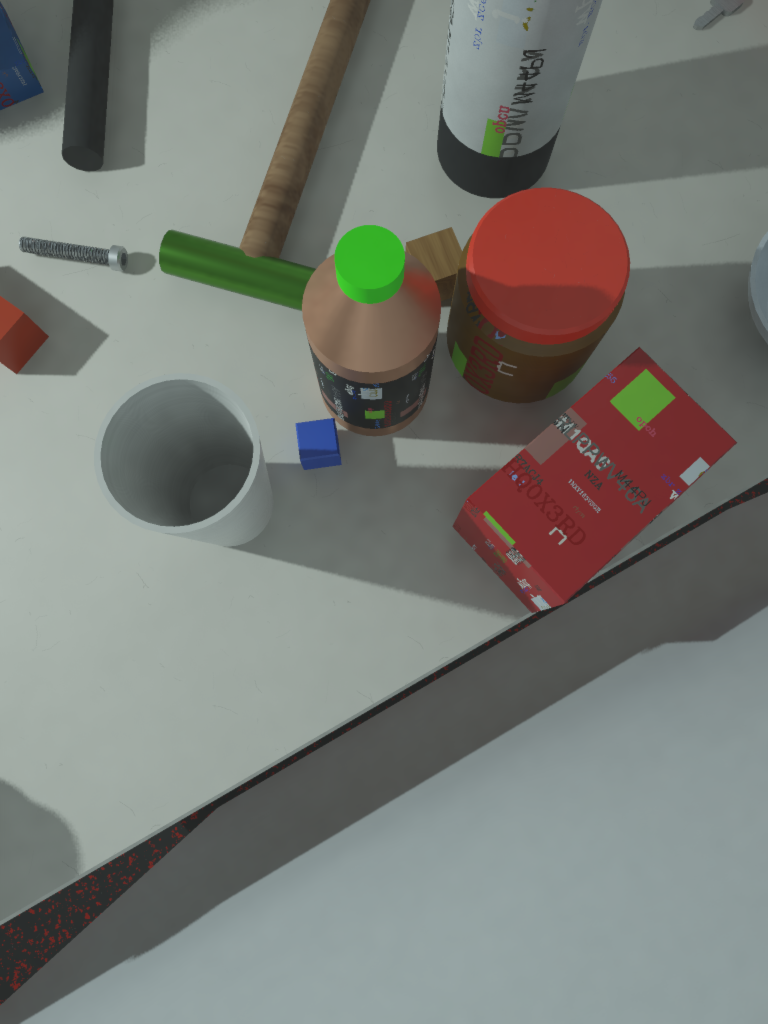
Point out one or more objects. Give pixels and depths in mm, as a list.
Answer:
- hammer (280, 184): 450 mm
- bottle (372, 331): 329 mm

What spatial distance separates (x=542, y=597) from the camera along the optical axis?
0.373 metres

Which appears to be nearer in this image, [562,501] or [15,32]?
[562,501]

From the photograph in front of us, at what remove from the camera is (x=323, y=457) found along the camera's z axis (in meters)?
0.419

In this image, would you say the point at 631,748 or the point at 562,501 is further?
the point at 562,501

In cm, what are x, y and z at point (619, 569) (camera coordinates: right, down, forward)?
(42.4, 10.4, 130.2)

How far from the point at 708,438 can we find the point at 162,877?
0.667 meters

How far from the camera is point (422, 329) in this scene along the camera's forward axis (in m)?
0.341

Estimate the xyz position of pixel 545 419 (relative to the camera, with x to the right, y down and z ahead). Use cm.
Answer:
(10.0, -5.7, 44.7)

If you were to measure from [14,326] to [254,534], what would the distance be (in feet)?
0.616

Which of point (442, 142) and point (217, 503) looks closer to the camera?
point (217, 503)

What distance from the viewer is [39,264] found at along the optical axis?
0.467m

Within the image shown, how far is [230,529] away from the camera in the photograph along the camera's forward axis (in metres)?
0.358

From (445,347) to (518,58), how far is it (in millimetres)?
157

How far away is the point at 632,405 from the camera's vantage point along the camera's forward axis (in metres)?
0.365

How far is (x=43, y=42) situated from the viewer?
0.500 meters

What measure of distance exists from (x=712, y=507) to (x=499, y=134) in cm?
25.3

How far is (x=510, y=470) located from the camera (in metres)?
0.359
